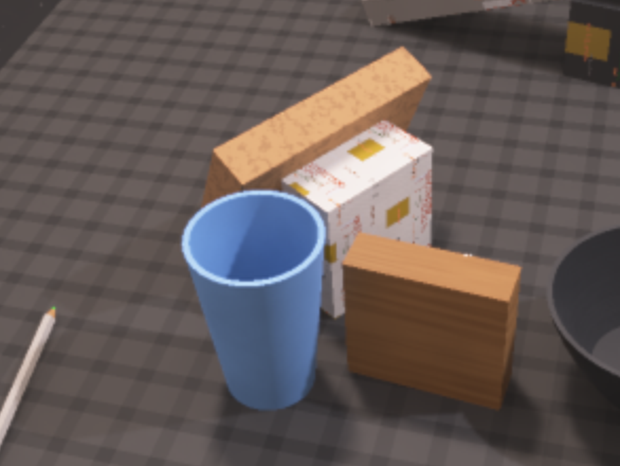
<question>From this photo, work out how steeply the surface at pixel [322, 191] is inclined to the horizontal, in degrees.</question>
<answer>1°.</answer>
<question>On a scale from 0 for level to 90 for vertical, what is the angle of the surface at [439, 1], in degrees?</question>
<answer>90°.</answer>
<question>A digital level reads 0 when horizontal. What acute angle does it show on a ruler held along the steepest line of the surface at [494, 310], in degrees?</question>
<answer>89°.</answer>
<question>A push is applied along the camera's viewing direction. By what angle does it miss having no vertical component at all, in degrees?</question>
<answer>41°.</answer>
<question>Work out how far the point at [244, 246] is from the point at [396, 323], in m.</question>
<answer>0.088 m.</answer>
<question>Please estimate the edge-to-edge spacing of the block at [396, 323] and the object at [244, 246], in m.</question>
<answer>0.010 m.</answer>
